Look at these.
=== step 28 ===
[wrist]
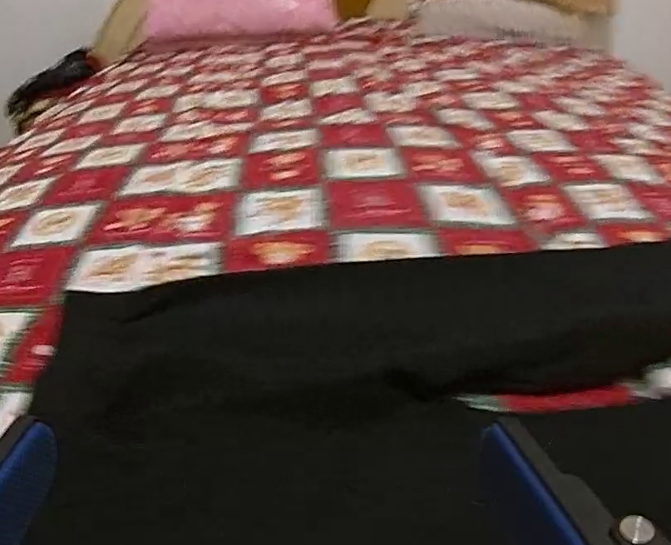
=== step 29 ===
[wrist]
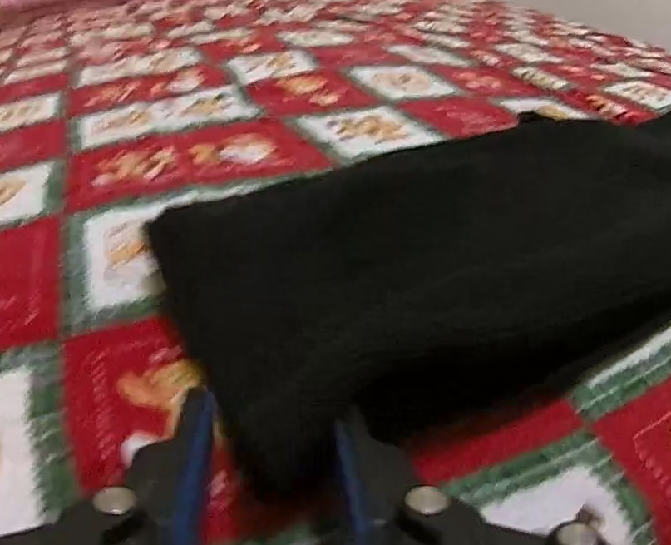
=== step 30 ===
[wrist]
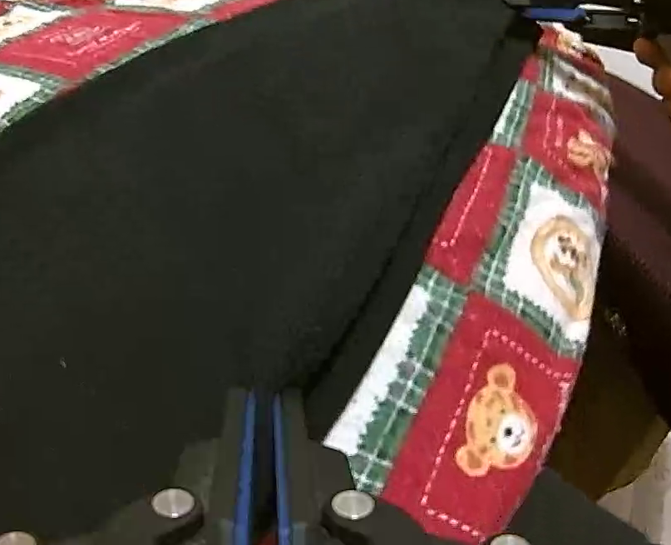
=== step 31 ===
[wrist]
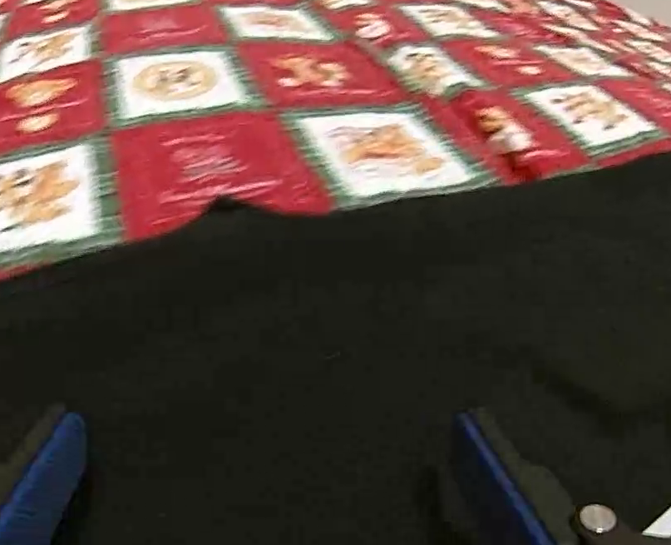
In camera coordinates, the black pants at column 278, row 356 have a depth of 6.0in.
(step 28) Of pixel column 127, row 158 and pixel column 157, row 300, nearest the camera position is pixel column 157, row 300.
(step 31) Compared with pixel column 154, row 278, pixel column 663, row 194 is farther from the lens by 2.8in.
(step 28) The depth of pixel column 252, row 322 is 13.2in.
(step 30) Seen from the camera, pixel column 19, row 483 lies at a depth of 3.8in.
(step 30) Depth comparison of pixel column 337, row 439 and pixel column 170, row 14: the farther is pixel column 170, row 14.
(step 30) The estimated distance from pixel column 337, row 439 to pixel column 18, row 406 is 3.4in.
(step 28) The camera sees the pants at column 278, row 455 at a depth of 9.7in.
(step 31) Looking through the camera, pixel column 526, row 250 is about 7.9in away.
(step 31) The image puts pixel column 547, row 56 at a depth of 15.8in.
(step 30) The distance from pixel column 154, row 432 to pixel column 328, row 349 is 2.2in.
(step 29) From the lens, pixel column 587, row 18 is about 71.5in away.
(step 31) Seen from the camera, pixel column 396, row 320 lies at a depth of 6.6in.
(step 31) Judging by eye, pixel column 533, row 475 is 3.3in from the camera.
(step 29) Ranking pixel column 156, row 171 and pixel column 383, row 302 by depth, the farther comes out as pixel column 156, row 171.
